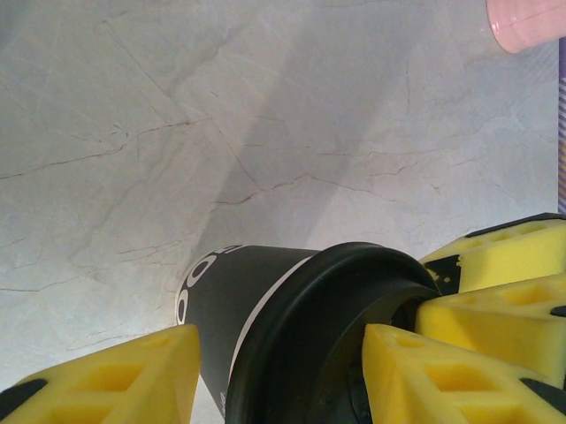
[request] Point (372,381) from the takeout coffee seen at (265,300), distance?
A. 16 cm
B. 9 cm
C. 6 cm
D. 3 cm
[reply] D
[request] What is the distance between the camera and point (372,381)?
A. 8 cm
B. 1 cm
C. 2 cm
D. 4 cm
[reply] A
[request] Tell me the distance from the camera to the takeout coffee seen at (265,300).
A. 5 cm
B. 10 cm
[reply] B
[request] depth from camera for point (366,402)
A. 15 cm
B. 6 cm
C. 9 cm
D. 3 cm
[reply] C
[request] Work out which of point (159,122) and point (322,260) is closer to the camera.
A. point (159,122)
B. point (322,260)
[reply] B
[request] What's the distance between point (366,402) and point (172,131)?
A. 15 cm
B. 9 cm
[reply] A
[request] Please report the distance between the lens and point (172,131).
A. 9 cm
B. 72 cm
C. 18 cm
D. 36 cm
[reply] C
